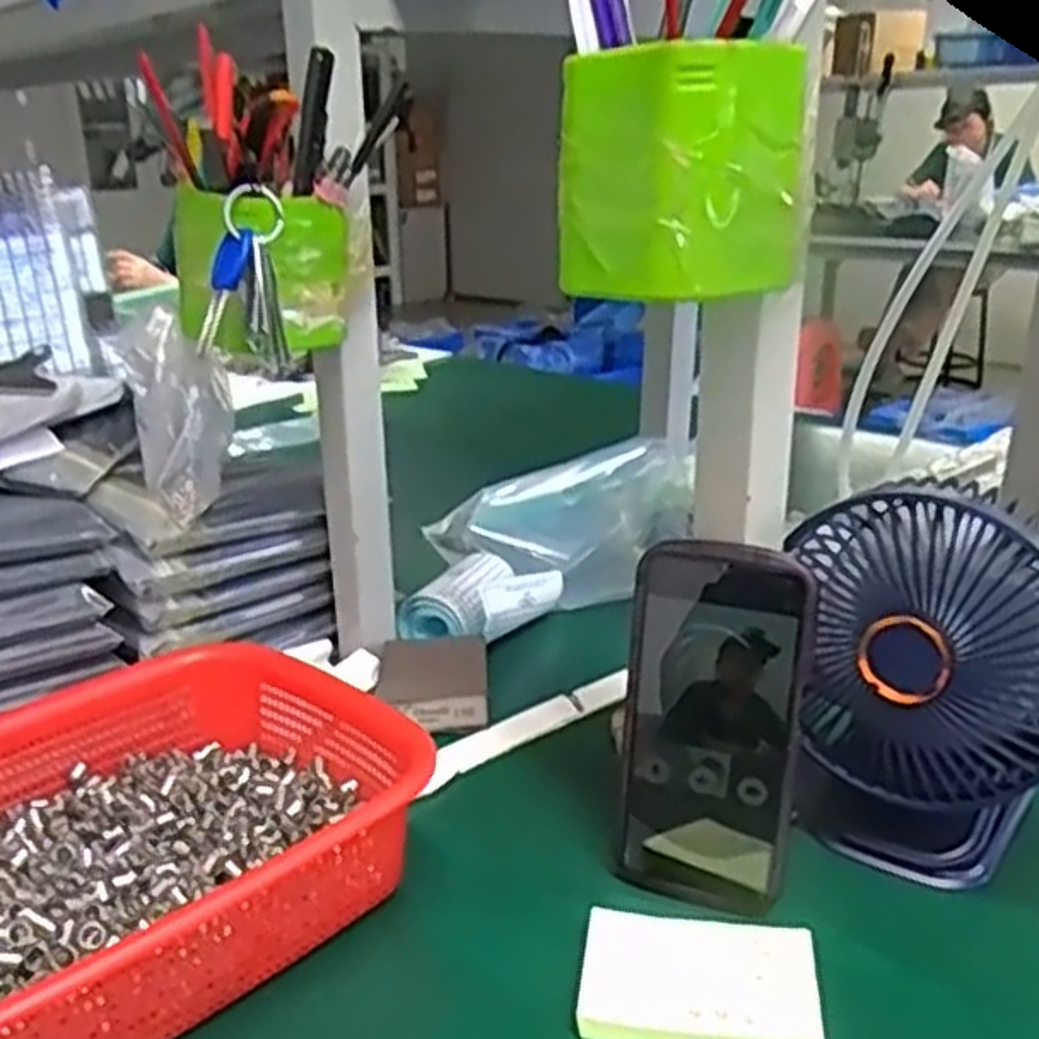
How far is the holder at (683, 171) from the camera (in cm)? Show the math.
Edges: (683, 39), (683, 302)
True size ≈ 9.5 cm
Size in pixels = 302 − 39 = 263 px
Focal length ≈ 1090 px
Distance from the camera = focal length × true size / size in pixels = 1090 × 9.5 / 263 = 39.4 cm
